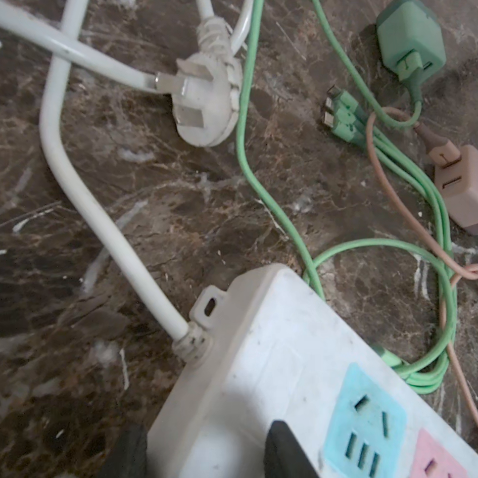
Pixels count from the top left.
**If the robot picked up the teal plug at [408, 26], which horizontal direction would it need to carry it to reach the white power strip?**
Left.

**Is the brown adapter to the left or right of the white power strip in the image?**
Right.

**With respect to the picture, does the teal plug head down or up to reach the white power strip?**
Down.

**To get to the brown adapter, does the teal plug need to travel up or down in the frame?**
Down.

